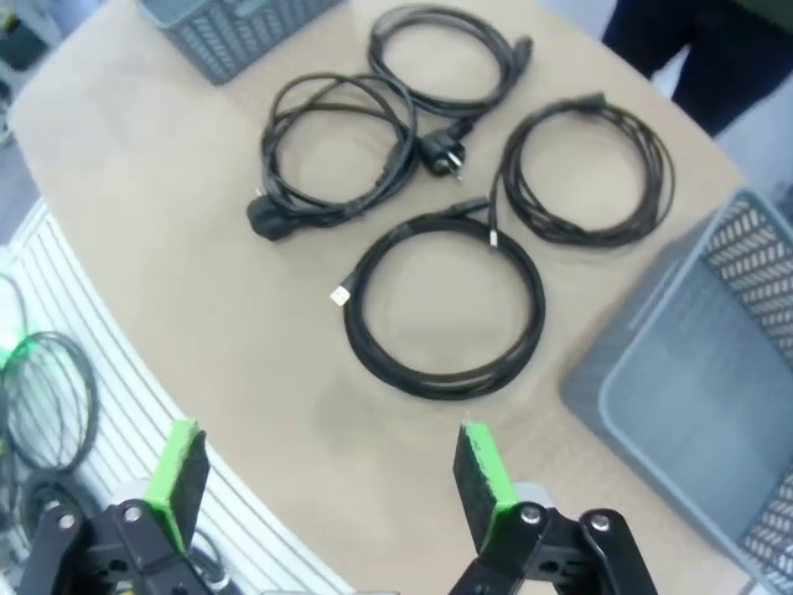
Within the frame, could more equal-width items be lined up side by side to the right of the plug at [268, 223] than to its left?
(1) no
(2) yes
2
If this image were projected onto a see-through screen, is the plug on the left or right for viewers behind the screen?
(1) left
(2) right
2
